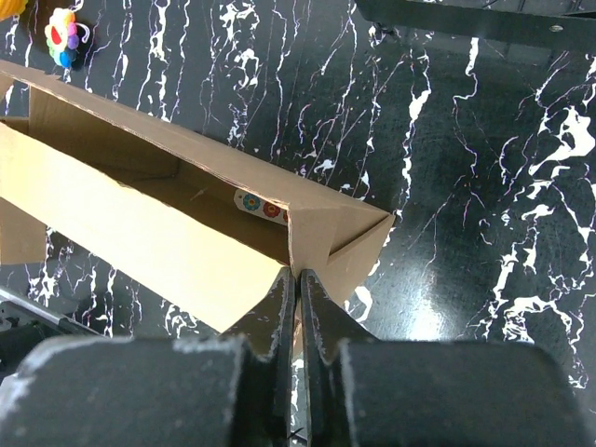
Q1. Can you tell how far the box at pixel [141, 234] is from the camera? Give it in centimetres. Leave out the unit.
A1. 21.2

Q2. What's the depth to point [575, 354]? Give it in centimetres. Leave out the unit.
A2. 29.1

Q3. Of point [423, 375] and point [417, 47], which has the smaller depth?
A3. point [423, 375]

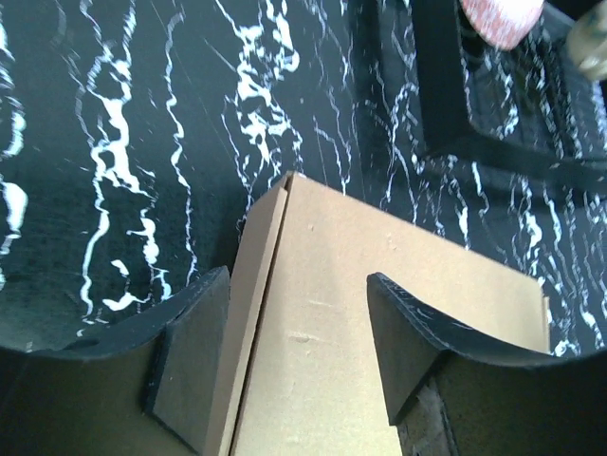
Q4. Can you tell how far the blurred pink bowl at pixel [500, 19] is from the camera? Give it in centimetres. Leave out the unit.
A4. 40.6

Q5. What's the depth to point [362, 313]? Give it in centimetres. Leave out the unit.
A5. 22.0

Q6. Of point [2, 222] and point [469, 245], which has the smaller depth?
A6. point [2, 222]

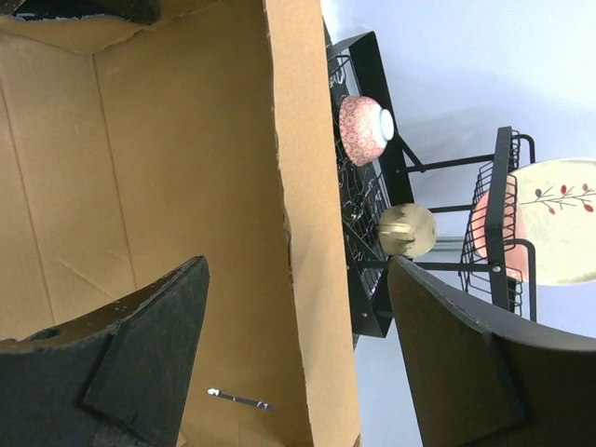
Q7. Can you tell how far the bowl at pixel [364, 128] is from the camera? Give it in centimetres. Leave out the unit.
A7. 56.4

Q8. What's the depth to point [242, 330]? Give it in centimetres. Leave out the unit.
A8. 24.7

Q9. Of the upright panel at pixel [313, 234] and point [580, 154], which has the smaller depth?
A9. upright panel at pixel [313, 234]

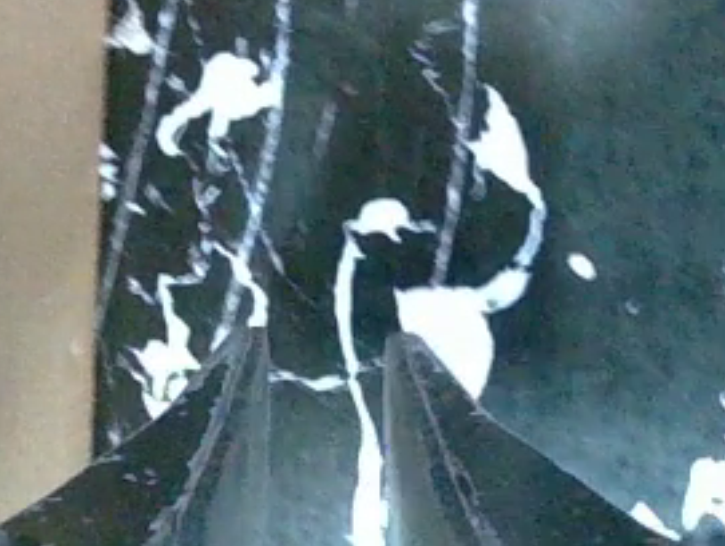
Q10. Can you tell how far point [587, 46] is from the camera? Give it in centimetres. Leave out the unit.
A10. 13.3

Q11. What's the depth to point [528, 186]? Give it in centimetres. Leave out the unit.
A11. 14.1

